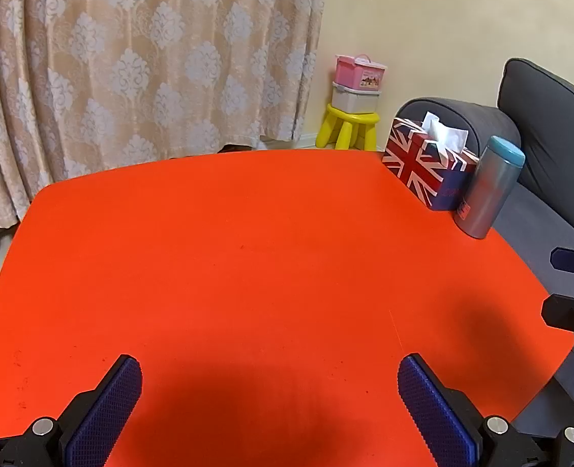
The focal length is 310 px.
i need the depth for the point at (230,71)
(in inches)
44.1
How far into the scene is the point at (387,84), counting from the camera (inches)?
59.6
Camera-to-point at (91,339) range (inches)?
8.9
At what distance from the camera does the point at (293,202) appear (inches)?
16.9
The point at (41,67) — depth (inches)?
25.4
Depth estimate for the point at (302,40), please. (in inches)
46.0
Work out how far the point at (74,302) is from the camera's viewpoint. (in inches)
9.9
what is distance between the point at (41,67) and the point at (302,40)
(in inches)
39.7
